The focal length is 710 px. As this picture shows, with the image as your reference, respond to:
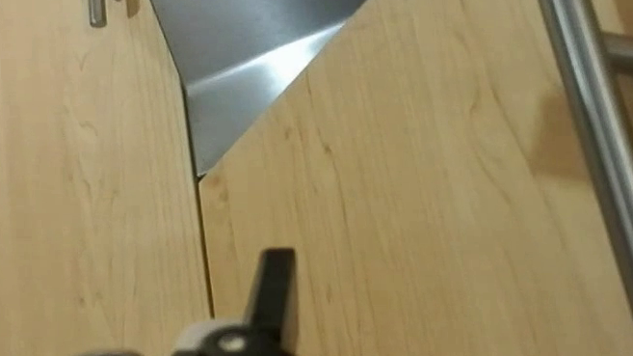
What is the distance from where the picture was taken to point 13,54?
0.607 metres

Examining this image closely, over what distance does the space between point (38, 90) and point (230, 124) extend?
0.197 meters

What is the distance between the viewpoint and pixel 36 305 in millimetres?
533

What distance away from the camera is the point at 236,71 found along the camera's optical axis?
48.6 cm

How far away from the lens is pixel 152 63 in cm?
52.8

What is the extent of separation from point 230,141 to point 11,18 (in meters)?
0.266

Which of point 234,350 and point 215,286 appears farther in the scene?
point 215,286

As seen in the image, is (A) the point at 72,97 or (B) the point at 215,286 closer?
(B) the point at 215,286

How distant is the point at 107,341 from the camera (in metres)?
0.493

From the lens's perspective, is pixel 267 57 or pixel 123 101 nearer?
pixel 267 57

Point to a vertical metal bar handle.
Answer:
(595, 98)

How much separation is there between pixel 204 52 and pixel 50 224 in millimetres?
185

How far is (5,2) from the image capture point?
2.051 feet

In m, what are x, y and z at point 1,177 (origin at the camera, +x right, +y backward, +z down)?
(-0.250, -0.582, 0.000)

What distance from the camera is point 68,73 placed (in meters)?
0.569

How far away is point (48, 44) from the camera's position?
587 millimetres

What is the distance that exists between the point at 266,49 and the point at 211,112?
0.192ft

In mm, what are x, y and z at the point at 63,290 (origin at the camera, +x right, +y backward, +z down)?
(-183, -523, 82)
